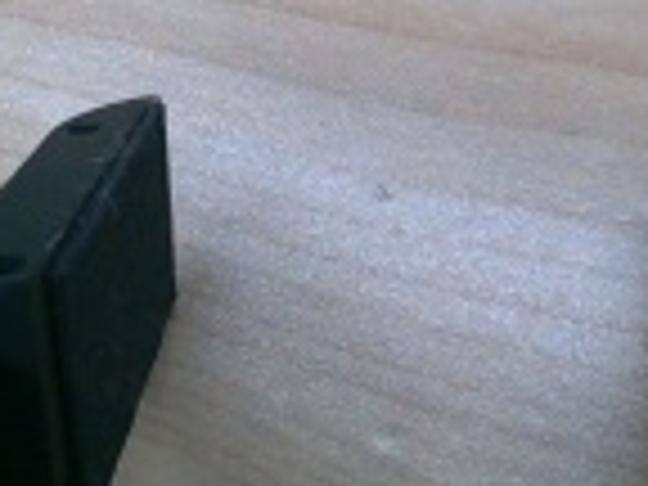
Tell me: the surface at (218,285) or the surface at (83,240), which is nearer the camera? the surface at (83,240)
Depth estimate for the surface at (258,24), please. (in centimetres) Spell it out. twelve centimetres
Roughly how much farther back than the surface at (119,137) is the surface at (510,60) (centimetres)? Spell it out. four centimetres
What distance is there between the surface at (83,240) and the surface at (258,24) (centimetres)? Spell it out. six centimetres
